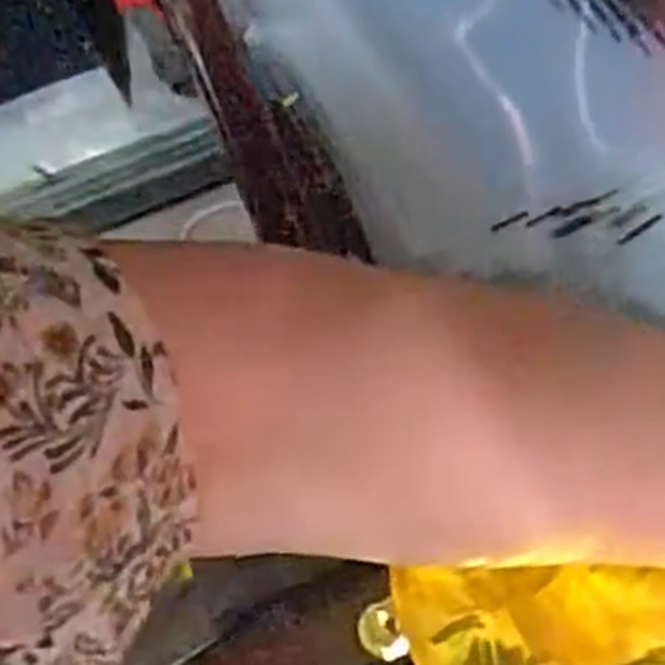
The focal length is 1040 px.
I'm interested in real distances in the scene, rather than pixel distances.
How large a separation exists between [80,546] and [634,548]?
13.7 cm

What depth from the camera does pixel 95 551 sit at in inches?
9.69

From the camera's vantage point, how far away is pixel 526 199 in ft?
1.231

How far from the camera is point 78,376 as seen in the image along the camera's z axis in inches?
9.11

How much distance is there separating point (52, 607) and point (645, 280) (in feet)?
0.718

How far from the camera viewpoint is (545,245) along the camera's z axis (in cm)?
37.1

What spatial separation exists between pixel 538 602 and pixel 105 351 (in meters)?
0.163

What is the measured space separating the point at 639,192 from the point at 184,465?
0.208 meters

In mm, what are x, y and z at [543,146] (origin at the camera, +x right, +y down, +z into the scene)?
(80, -70, 383)

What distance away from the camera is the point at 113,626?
265 millimetres

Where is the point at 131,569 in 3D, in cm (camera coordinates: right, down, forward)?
(-4.5, 5.5, 25.7)

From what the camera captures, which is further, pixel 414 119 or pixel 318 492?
pixel 414 119

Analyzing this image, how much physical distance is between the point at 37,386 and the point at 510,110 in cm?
22.7

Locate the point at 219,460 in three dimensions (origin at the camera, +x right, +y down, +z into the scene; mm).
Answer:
(-26, 30, 260)

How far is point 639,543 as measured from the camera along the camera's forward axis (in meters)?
0.271

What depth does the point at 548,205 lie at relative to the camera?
373 millimetres

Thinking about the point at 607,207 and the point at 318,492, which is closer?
the point at 318,492

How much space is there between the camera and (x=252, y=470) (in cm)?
26.3

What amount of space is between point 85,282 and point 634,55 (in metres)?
0.255

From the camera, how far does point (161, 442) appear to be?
9.64 inches
